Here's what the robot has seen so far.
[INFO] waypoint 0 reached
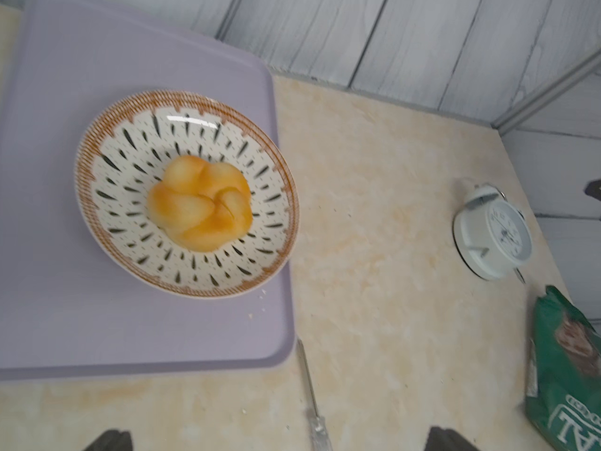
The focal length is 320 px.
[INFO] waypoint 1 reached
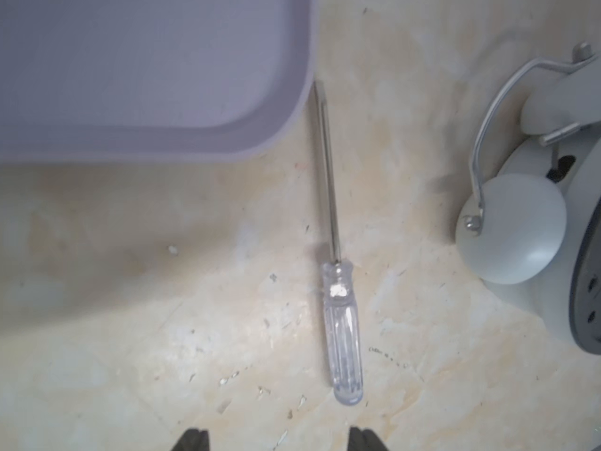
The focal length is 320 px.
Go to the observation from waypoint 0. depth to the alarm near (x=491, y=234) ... 499 mm.
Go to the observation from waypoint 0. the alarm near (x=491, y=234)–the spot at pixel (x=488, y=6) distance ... 318 mm.
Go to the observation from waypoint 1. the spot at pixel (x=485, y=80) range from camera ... 169 mm.
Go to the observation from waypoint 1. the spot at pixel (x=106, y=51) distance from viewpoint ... 93 mm.
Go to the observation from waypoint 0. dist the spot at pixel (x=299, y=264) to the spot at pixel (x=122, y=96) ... 249 mm.
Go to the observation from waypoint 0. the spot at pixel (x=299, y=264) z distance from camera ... 359 mm.
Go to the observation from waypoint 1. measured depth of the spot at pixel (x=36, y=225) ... 96 mm.
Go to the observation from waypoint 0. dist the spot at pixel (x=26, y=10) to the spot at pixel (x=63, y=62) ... 53 mm.
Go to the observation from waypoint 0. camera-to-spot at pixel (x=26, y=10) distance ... 294 mm.
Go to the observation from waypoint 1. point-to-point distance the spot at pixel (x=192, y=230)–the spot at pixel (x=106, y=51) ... 59 mm.
